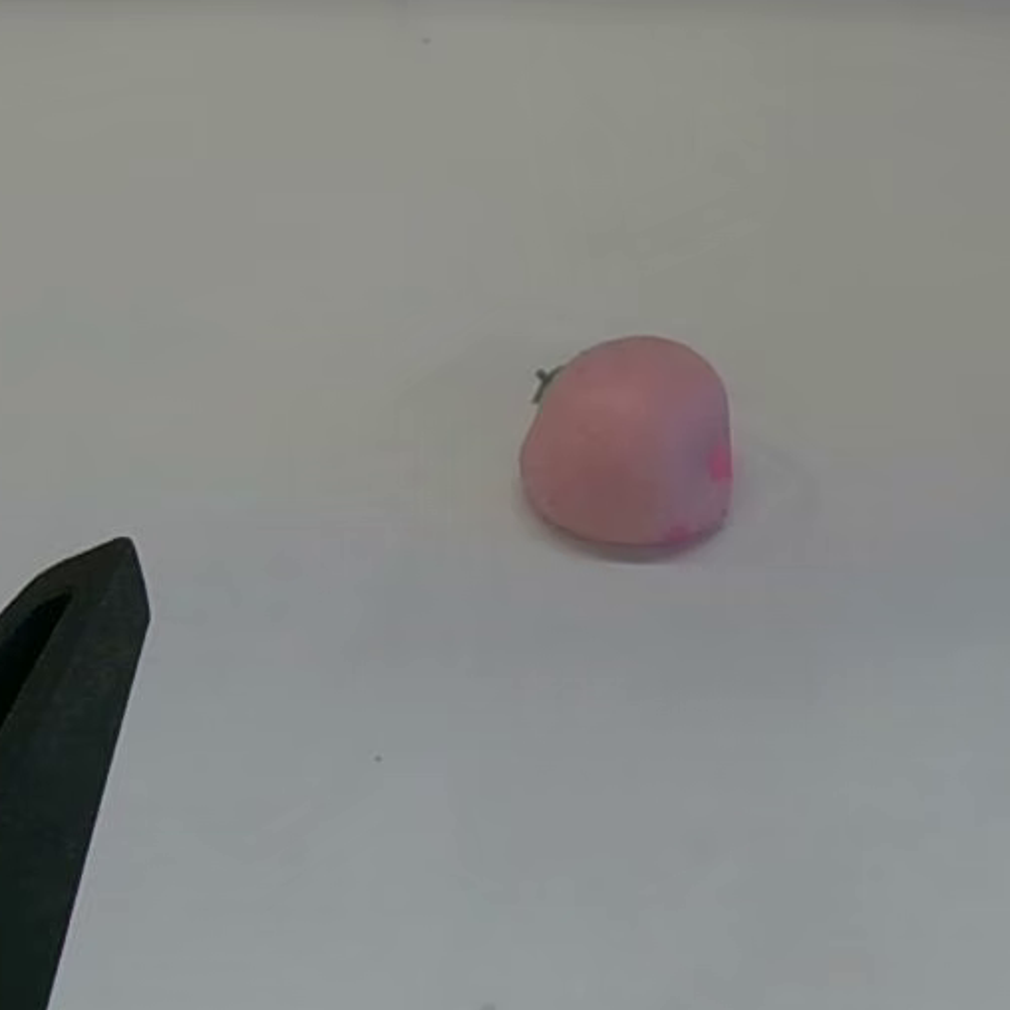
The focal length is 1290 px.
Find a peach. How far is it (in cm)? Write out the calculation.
Pixel: (629, 442)
Edge pixels: (626, 336), (626, 555)
Span in pixels = 555 - 336 = 219 px
Physical span ≈ 6.0 cm
Depth = focal length * physical span / span in pixels = 1290 * 6.0 / 219 = 35.3 cm
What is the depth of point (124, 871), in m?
0.298
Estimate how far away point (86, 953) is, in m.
0.284
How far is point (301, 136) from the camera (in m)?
0.535
